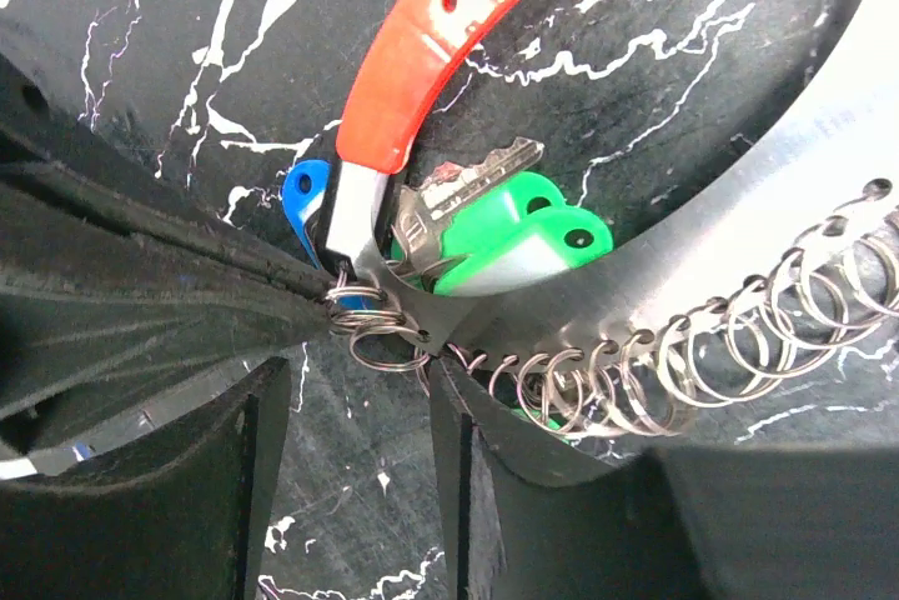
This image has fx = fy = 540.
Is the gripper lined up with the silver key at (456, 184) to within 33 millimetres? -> No.
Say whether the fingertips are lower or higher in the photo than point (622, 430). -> Higher.
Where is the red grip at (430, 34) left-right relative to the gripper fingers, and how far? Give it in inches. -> Right: 0.7 inches.
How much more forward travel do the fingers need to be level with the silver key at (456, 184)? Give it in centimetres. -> 2.9 centimetres.
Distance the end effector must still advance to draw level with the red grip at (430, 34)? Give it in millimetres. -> 32 millimetres.
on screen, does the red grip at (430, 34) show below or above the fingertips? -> Above.
